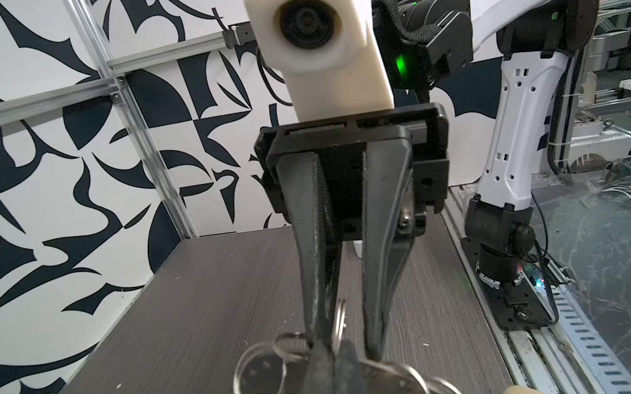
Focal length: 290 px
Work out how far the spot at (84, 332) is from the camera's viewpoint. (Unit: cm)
Around 61.0 centimeters
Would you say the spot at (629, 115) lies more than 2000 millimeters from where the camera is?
No
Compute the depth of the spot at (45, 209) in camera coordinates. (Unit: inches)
Around 22.8 inches
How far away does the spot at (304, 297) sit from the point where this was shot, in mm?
Around 112 millimeters
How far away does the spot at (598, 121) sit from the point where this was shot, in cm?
Around 68.7 centimeters
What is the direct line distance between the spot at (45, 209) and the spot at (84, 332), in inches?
Around 9.3 inches
